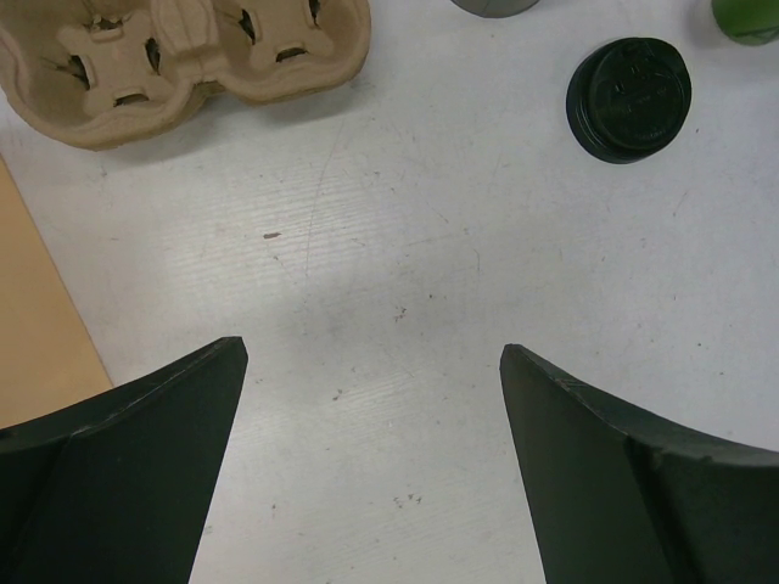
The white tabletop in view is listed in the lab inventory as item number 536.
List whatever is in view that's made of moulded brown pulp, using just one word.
Carrier
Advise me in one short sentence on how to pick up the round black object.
Grip it gently around its sides and keep it level as you lift.
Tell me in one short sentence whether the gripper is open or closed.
The gripper is open.
The pulp cup carrier at pixel <184, 55> sideways from the fingers: how far? Use a full sentence.
The arm's lateral step to align the jaws with the pulp cup carrier at pixel <184, 55> is 117 mm to the left.
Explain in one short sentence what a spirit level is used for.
It shows whether a surface is horizontal or vertical.
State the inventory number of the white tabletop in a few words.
Item number 536
